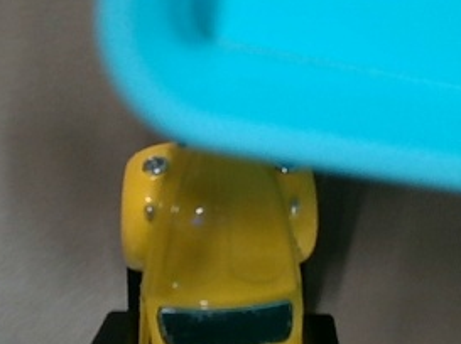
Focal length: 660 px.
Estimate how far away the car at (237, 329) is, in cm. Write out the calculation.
Actual size ≈ 3.5 cm
Opposite edges: (139, 329), (301, 329)
Apparent size = 301 - 139 = 162 px
Distance from the camera = focal length * actual size / apparent size = 660 * 3.5 / 162 = 14.3 cm
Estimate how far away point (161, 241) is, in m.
0.15
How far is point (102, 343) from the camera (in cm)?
14.2
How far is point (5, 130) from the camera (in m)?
0.17
